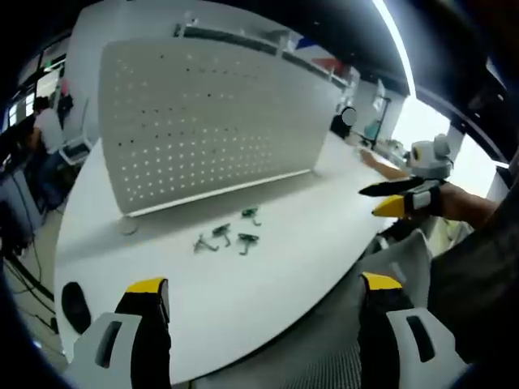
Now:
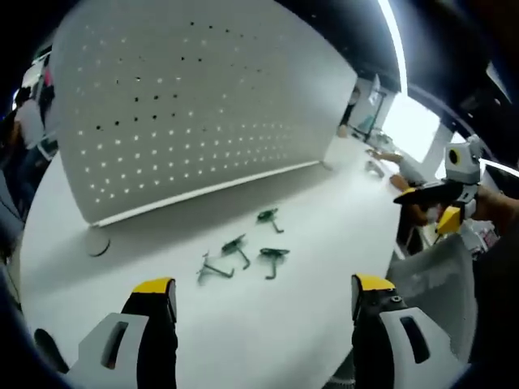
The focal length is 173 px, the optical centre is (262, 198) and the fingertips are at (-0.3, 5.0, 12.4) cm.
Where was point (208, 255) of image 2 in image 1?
[203, 235]
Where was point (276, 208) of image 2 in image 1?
[257, 208]
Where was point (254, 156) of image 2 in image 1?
[252, 167]
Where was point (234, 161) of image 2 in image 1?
[234, 171]
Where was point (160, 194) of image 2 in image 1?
[176, 196]
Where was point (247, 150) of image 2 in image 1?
[244, 163]
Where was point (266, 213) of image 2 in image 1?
[248, 211]
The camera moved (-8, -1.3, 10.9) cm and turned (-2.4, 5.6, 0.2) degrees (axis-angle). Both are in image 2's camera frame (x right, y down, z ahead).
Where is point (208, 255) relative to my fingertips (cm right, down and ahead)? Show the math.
In image 1: (203, 235)
Lens distortion: small
Without the rotation = (203, 235) rotated by (2.4, -5.6, -0.2) degrees = (184, 229)
Shift in y = 229 − 255 = -26 px
Pixels from centre = 229 − 198 = 31 px
Depth = (focal length × move down − pixels from centre × move ahead) / shift = (173 × (-1.3) − 31 × 10.9) / (-26) = (-224.9 − 337.9) / (-26) = -562.8 / (-26) = 21.6 cm
Right of the camera ≈ -7.2 cm
Down from the camera ≈ 7.7 cm
From the fingertips = (right, down, depth) − fingertips = (-7.2, 7.7, 21.6) − (-0.3, 5.0, 12.4) = (-6.9, 2.7, 9.2) cm
Would the fingertips close on that exact spot? no
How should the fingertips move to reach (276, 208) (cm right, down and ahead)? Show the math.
In image 1: (257, 208)
Lens distortion: small
Without the rotation = (257, 208) rotated by (2.4, -5.6, -0.2) degrees = (240, 201)
Shift in x = 240 − 276 = -36 px
Pixels from centre = 240 − 262 = -22 px
Depth = (focal length × move right − pixels from centre × move ahead) / shift = (173 × (-8) − (-22) × 10.9) / (-36) = (-1384 − (-239.8)) / (-36) = -1144.2 / (-36) = 31.8 cm
Right of the camera ≈ 2.7 cm
Down from the camera ≈ 1.9 cm
From the fingertips = (right, down, depth) − fingertips = (2.7, 1.9, 31.8) − (-0.3, 5.0, 12.4) = (3.0, -3.1, 19.4) cm
Would the fingertips close on that exact spot? no
